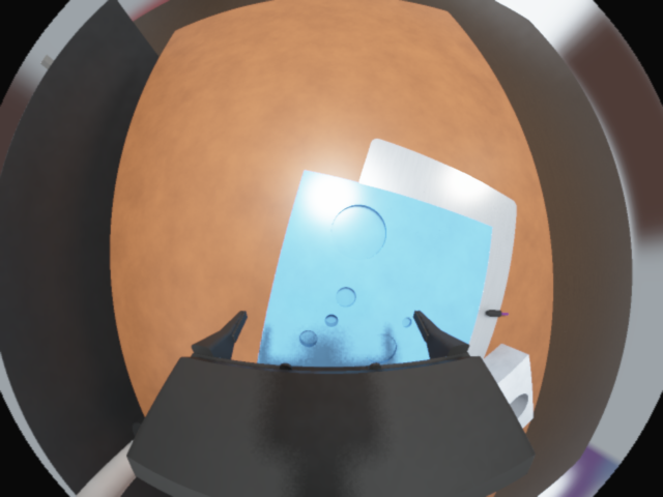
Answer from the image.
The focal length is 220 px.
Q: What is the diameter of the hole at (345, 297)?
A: Approx. 2 cm.
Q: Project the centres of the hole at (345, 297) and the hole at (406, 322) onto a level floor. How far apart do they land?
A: Approx. 6 cm.
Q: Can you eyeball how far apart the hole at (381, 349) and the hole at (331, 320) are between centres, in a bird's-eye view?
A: Approx. 6 cm.
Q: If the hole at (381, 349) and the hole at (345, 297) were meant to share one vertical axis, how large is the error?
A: Approx. 6 cm.
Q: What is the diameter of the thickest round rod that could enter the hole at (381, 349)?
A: Approx. 3 cm.
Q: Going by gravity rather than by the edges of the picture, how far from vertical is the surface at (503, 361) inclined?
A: Approx. 0 deg.
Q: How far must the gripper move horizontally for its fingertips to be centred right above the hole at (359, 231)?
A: Approx. 7 cm.
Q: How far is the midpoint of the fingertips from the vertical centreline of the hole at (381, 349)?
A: Approx. 7 cm.
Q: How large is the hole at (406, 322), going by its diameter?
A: Approx. 1 cm.
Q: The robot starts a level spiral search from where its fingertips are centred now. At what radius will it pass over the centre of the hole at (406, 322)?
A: Approx. 8 cm.
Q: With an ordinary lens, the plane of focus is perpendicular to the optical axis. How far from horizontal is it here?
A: Approx. 4 deg.
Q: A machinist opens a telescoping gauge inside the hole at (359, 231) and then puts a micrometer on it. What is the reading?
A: Approx. 5 cm.
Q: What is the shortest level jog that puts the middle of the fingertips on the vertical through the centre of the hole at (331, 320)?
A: Approx. 2 cm.
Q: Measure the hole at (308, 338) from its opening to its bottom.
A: Approx. 1 cm.
